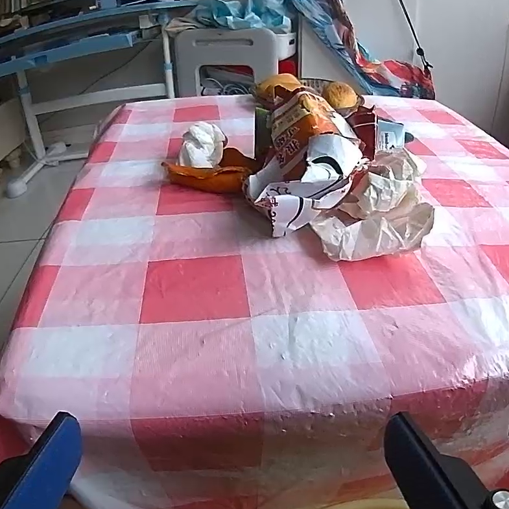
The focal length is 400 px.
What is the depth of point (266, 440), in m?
0.169
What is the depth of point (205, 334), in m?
0.191
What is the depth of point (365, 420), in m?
0.167
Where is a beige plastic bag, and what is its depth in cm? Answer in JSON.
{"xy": [382, 216], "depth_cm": 21.7}
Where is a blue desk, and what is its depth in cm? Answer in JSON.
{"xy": [78, 35], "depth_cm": 89.9}
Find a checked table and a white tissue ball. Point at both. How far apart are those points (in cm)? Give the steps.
Checked table: pixel (233, 301), depth ~ 20.8 cm
White tissue ball: pixel (202, 143), depth ~ 31.8 cm
Difference across the image ~ 13.7 cm
Depth difference = 31.8 - 20.8 = 11.0 cm
Total distance = sqrt(difference across the image**2 + depth difference**2) = sqrt(13.7**2 + 11.0**2) = 17.6 cm
